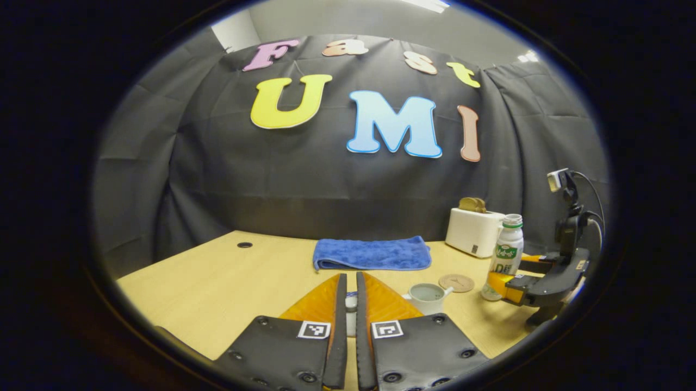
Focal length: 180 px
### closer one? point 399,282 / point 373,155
point 399,282

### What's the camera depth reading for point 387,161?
66.6 centimetres

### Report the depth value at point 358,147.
65.8 centimetres

